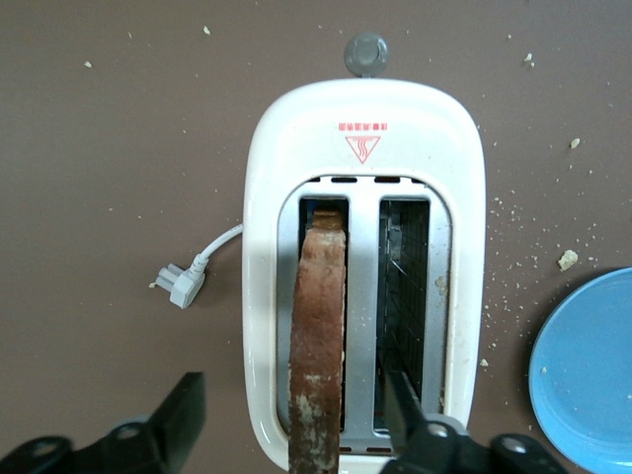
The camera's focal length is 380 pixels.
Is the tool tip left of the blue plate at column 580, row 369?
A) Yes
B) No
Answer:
A
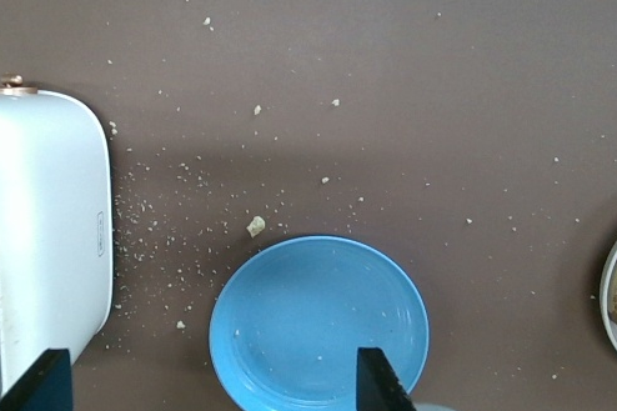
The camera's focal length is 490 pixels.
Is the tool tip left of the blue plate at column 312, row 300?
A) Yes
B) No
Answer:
A
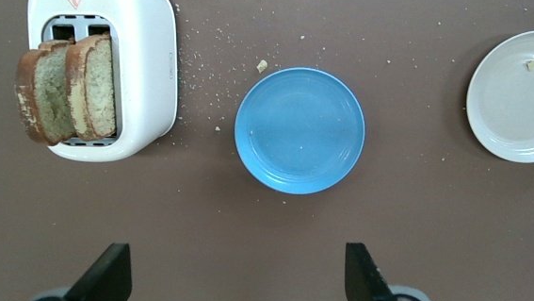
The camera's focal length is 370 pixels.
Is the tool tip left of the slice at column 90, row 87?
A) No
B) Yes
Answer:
A
